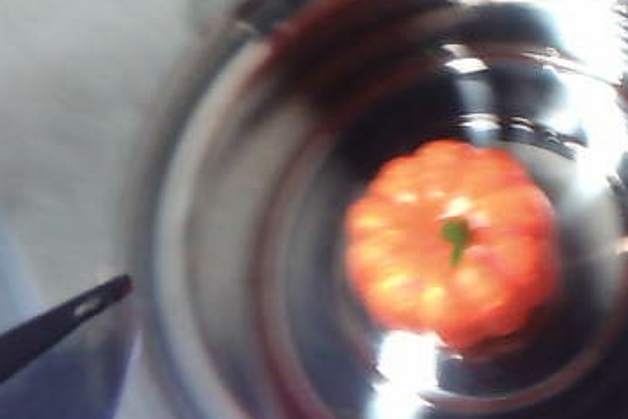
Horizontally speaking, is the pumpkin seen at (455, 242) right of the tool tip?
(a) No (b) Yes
b
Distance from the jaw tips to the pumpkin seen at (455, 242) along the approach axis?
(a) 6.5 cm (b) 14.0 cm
b
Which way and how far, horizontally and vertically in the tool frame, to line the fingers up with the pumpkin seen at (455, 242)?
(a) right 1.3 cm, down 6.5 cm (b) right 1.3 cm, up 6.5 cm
a
